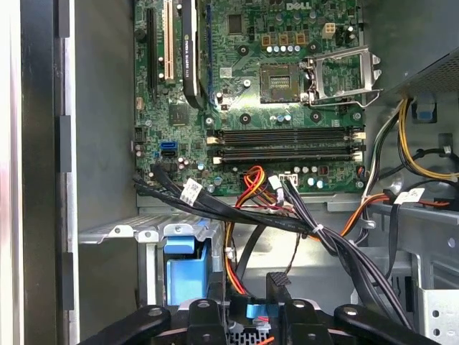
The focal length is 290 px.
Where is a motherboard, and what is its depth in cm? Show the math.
Position in the image: (225, 82)
Edge pixels: (135, 97), (361, 97)
Size in pixels = 361 - 135 = 226 px
True size ≈ 23.6 cm
Depth = focal length * true size / size in pixels = 290 * 23.6 / 226 = 30.3 cm
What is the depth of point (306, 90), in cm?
30.2
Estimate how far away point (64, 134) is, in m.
0.16
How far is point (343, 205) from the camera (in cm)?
30.5
